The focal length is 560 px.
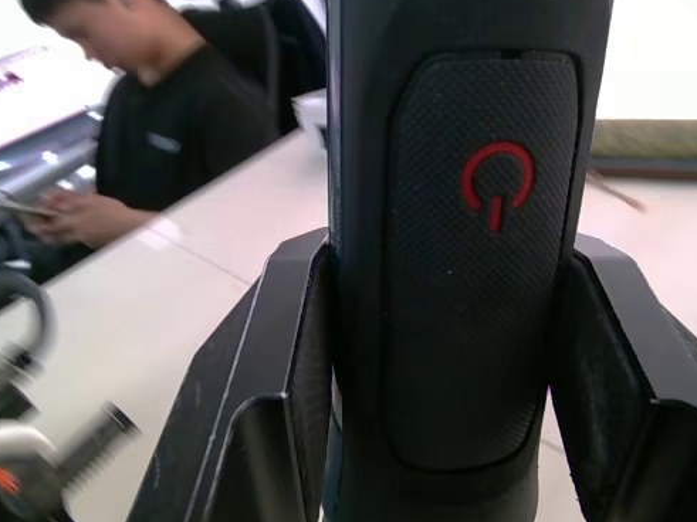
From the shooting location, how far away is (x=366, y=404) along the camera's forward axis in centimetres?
8.4

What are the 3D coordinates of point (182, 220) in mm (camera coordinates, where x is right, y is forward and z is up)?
(-227, 777, 56)

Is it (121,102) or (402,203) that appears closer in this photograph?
(402,203)

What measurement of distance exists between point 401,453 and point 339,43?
0.06 m

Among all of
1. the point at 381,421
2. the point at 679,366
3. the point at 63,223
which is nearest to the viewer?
the point at 679,366

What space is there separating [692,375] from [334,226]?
48 millimetres

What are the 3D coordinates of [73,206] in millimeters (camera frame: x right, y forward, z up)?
(-416, 862, 84)

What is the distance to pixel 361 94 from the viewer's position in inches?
2.54

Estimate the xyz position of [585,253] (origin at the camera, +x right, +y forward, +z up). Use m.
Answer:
(0.034, 0.077, 0.001)

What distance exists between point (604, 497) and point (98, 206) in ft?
2.97

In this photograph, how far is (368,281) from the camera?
7.4cm

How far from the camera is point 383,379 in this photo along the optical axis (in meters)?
0.08

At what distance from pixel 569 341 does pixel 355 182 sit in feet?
0.12

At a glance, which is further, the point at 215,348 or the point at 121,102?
the point at 121,102

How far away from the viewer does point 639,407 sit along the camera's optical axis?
5.8 cm

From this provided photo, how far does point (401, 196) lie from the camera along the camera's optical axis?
68 mm

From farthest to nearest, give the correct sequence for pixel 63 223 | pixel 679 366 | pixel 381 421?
1. pixel 63 223
2. pixel 381 421
3. pixel 679 366

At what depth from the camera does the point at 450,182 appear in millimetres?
66

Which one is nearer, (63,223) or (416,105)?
(416,105)

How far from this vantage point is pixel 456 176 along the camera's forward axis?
6.5cm

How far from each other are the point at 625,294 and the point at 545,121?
24mm

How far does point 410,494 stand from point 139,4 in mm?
963

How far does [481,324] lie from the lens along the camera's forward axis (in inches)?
2.91
